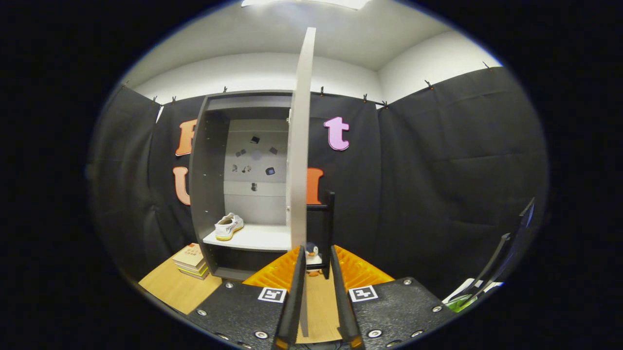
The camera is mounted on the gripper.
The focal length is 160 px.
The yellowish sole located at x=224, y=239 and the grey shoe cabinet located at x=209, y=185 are 22.3 centimetres apart.
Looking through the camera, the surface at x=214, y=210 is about 51.0 centimetres away.
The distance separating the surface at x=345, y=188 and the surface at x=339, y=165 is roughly 18.5 centimetres.
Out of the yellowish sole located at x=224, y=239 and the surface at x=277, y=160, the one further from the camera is the surface at x=277, y=160.
